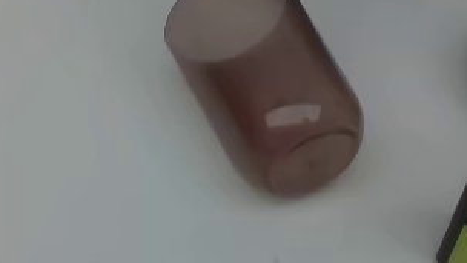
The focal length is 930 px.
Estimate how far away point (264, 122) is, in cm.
40.3
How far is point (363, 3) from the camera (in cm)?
52.0
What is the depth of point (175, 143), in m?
0.46
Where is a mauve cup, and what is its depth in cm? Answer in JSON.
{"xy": [280, 105], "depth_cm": 40.2}
